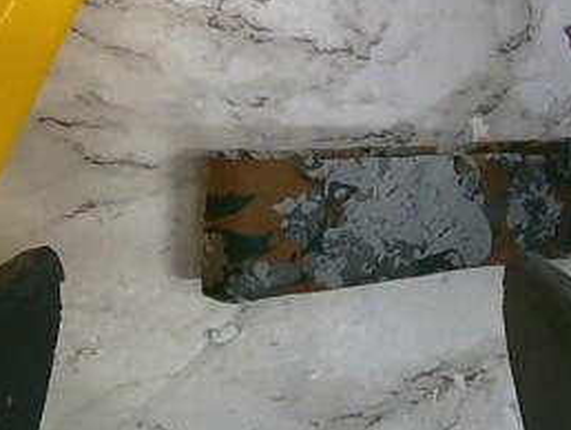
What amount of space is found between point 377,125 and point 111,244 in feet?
0.26

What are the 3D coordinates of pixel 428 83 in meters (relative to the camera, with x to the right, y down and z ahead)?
(0.040, -0.037, 0.241)

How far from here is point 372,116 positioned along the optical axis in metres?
0.23

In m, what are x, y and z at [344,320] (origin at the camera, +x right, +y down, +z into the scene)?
(0.016, 0.029, 0.243)

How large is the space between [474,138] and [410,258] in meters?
0.05

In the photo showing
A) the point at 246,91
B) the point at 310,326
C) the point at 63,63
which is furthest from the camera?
the point at 310,326

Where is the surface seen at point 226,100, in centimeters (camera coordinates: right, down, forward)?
(-1.4, -2.8, 21.4)

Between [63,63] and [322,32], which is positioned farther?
[322,32]

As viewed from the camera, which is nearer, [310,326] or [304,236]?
[304,236]

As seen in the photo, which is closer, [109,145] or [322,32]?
[109,145]

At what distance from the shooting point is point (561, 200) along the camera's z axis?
9.92 inches

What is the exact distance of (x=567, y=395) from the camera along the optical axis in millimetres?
112

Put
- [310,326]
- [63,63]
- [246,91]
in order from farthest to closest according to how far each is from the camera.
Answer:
[310,326], [246,91], [63,63]

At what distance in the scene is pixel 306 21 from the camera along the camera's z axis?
220 mm

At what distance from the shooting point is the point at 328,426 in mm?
247

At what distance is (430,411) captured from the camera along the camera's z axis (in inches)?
10.36

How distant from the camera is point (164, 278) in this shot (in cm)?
21.6

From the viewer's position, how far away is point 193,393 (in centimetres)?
22.5

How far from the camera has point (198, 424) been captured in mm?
227

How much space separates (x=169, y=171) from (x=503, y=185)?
93 millimetres

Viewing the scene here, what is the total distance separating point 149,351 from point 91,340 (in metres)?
0.01

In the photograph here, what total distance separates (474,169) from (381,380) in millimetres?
67

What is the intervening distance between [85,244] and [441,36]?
0.371ft
